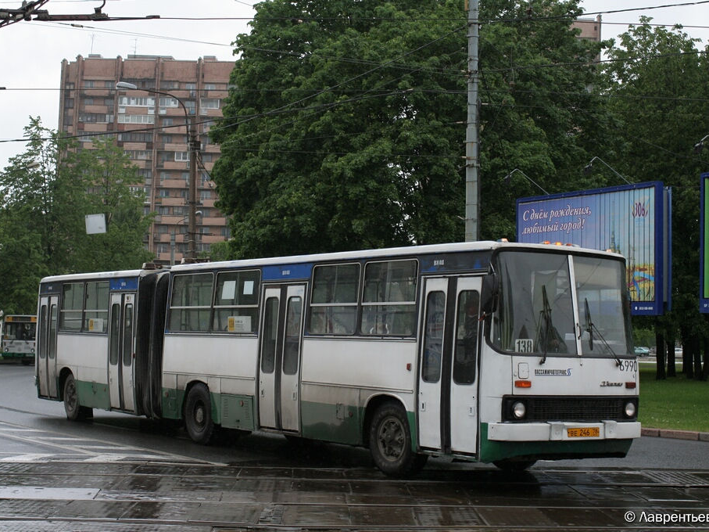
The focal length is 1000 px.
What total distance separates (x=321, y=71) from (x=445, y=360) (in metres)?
22.8

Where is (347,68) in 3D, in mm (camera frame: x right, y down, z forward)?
(-231, -6491, 33040)

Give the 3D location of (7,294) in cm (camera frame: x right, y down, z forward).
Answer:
(-2124, 175, 6183)

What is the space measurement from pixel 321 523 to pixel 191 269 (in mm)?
8486

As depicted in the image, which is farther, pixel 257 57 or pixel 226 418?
pixel 257 57

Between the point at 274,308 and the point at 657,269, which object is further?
the point at 657,269

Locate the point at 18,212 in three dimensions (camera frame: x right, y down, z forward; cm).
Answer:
(-2141, -341, 6437)

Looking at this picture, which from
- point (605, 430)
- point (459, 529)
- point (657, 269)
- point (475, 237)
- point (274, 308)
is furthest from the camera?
point (657, 269)

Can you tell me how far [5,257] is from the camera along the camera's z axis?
199ft

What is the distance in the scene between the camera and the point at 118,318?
18.8 meters

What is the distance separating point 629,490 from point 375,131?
873 inches

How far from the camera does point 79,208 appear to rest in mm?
68070

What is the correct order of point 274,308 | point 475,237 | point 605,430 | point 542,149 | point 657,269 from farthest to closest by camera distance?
point 542,149 > point 657,269 > point 475,237 > point 274,308 > point 605,430

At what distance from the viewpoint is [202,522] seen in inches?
366

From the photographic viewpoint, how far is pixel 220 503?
1031 cm

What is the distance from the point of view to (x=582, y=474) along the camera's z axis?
41.9 feet

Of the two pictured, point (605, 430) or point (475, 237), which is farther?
point (475, 237)

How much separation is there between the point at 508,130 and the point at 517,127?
1.13 feet

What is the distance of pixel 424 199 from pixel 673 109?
17.6 metres

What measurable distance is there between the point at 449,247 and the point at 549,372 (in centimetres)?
192

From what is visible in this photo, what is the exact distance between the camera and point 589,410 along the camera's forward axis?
36.9ft

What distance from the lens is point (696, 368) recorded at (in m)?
52.0

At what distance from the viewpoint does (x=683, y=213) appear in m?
42.1
